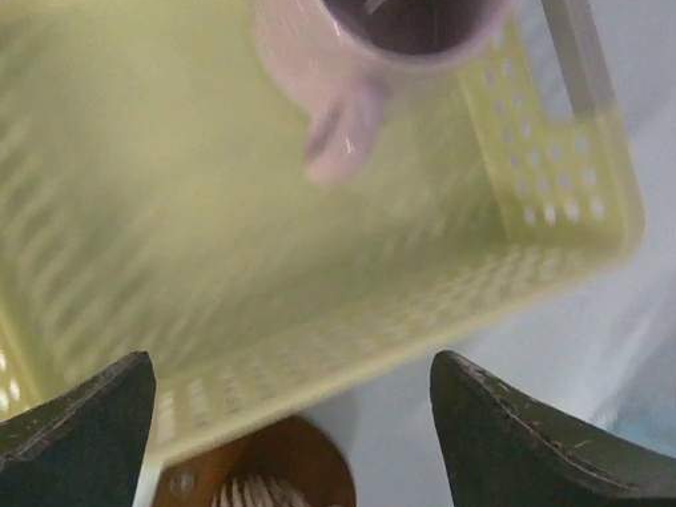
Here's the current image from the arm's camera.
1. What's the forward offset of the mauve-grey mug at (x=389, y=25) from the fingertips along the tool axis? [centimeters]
21.2
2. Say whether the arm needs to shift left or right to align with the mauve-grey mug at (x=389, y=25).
right
